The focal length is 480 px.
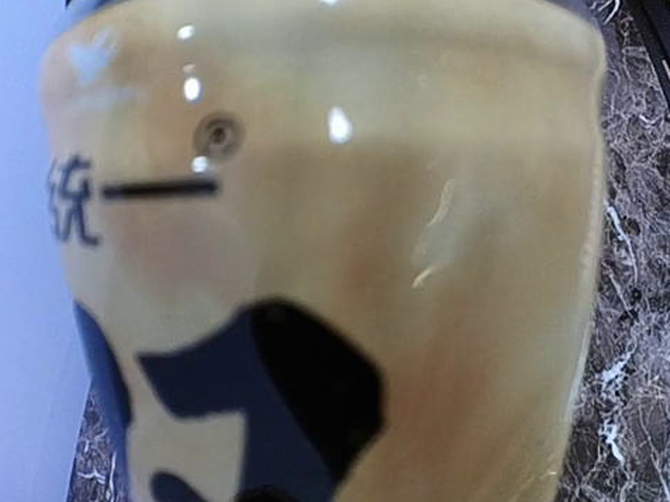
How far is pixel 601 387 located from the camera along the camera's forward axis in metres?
0.282

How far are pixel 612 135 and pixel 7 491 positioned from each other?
0.795 m

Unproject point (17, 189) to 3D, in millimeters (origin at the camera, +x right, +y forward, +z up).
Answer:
(-440, 567, 82)

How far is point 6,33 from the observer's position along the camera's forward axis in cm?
55.1

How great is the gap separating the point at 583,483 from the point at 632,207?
207 mm

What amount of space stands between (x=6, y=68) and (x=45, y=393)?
463 millimetres

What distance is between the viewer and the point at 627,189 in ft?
1.083

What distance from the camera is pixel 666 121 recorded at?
330mm

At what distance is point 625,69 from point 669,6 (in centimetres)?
11.0

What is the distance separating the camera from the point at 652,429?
25.0 centimetres

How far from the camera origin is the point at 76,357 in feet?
2.016

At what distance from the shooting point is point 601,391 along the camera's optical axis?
0.922 feet

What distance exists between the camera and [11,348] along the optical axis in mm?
533

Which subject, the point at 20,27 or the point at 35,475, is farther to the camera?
the point at 20,27

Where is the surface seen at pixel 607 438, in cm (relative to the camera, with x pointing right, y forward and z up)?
(17.7, 26.5, -12.4)

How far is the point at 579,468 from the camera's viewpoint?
0.874 feet

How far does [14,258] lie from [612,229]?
0.684 meters

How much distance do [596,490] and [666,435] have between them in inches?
2.28

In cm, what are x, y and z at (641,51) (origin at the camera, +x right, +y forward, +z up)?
(29.3, 37.0, 19.0)
